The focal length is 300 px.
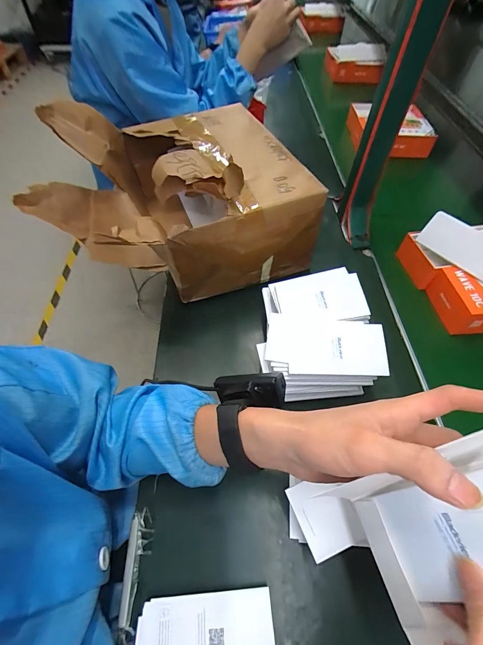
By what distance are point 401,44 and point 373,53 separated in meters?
0.833

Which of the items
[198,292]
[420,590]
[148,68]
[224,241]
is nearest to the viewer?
[420,590]

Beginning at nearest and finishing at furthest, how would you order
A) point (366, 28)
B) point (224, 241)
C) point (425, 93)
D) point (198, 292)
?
point (224, 241)
point (198, 292)
point (425, 93)
point (366, 28)

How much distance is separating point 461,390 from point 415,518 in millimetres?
100

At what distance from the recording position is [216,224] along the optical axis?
1.336ft

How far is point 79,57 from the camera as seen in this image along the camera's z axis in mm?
679

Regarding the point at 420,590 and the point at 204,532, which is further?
the point at 204,532

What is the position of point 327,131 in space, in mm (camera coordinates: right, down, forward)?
(381, -845, 1372)

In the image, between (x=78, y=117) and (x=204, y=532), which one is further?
(x=78, y=117)

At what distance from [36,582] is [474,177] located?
1.919 metres

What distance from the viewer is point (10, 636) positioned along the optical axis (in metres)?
0.206

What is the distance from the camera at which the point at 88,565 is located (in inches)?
10.98

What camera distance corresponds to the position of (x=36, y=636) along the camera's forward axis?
219 millimetres

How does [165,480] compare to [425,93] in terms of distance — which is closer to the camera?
[165,480]

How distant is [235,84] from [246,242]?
48.3cm

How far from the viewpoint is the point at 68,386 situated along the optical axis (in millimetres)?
327

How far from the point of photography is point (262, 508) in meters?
0.359

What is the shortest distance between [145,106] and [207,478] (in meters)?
0.777

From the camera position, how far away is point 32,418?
27.0 cm

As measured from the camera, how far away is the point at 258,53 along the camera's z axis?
2.170 ft

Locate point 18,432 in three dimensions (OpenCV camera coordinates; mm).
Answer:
(-191, 94, 256)

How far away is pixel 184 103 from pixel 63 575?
811 millimetres

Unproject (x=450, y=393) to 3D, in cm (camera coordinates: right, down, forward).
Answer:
(14.6, 5.0, 21.4)
